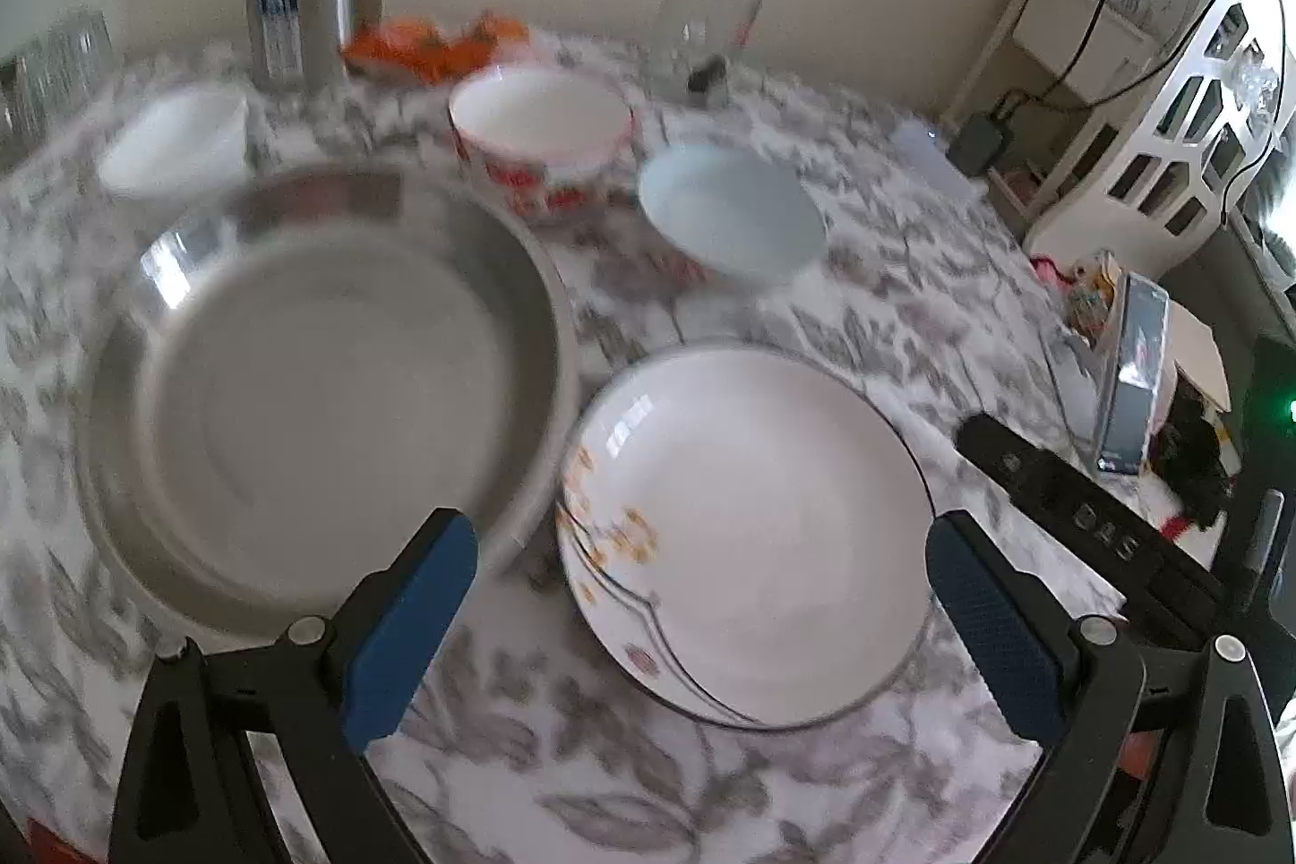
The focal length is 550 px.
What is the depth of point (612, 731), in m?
0.19
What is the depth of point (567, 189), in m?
0.30
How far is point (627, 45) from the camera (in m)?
0.50
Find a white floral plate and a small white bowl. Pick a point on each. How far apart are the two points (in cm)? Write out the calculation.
White floral plate: pixel (746, 517), depth ≈ 25.9 cm
Small white bowl: pixel (732, 209), depth ≈ 34.7 cm
Gap in the image plane ≈ 17.3 cm
Depth gap = 34.7 − 25.9 = 8.8 cm
Distance = √(gap in the image plane² + depth gap²) = √(17.3² + 8.8²) = 19.4 cm
